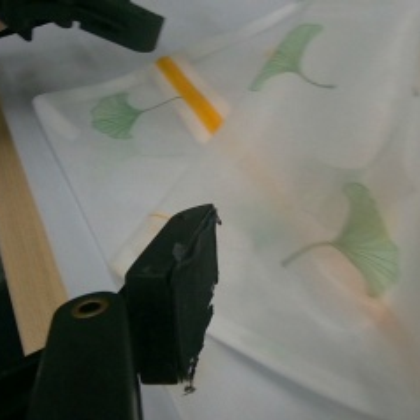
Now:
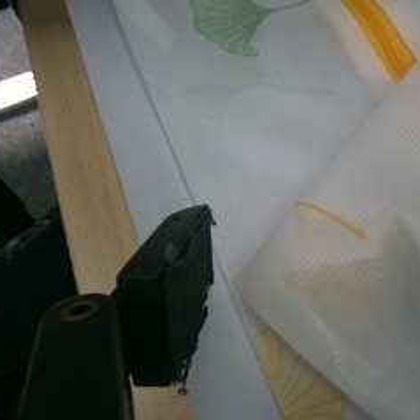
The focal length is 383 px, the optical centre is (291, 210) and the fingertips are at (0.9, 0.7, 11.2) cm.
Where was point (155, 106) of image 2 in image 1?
[67, 175]
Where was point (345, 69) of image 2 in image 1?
[188, 140]
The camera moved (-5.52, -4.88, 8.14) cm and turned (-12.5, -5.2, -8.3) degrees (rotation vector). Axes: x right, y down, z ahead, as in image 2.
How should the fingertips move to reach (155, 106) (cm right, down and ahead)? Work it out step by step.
In image 1: (67, 175)
Lens distortion: small
With the camera's turn undone = (67, 175) rotated by (12.5, 5.2, 8.3) degrees = (114, 61)
Disparity in y = 61 − 106 = -45 px
Pixels from centre = 61 − 210 = -149 px
Depth = (focal length × move down − pixels from centre × move ahead) ÷ disparity = (383 × (-4.88) − (-149) × 8.14) ÷ (-45) = (-1869.04 − (-1212.86)) ÷ (-45) = -656.18 ÷ (-45) = 14.6 cm
Right of the camera = (x − centre x) × depth ÷ focal length = (155 − 291) × 14.6 ÷ 383 = -5.2 cm
Down from the camera = (y − centre y) × depth ÷ focal length = (106 − 210) × 14.6 ÷ 383 = -4.0 cm
From the fingertips = (right, down, depth) − fingertips = (-5.2, -4.0, 14.6) − (0.9, 0.7, 11.2) = (-6.1, -4.7, 3.4) cm
Between the fingers? no
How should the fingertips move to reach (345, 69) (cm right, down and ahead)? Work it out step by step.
In image 1: (188, 140)
Lens distortion: small
With the camera's turn undone = (188, 140) rotated by (12.5, 5.2, 8.3) degrees = (237, 38)
Disparity in x = 237 − 345 = -108 px
Pixels from centre = 237 − 291 = -54 px
Depth = (focal length × move right − pixels from centre × move ahead) ÷ disparity = (383 × (-5.52) − (-54) × 8.14) ÷ (-108) = (-2114.16 − (-439.56)) ÷ (-108) = -1674.6 ÷ (-108) = 15.5 cm
Right of the camera = (x − centre x) × depth ÷ focal length = (345 − 291) × 15.5 ÷ 383 = 2.2 cm
Down from the camera = (y − centre y) × depth ÷ focal length = (69 − 210) × 15.5 ÷ 383 = -5.7 cm
From the fingertips = (right, down, depth) − fingertips = (2.2, -5.7, 15.5) − (0.9, 0.7, 11.2) = (1.3, -6.4, 4.3) cm
Between the fingers? no
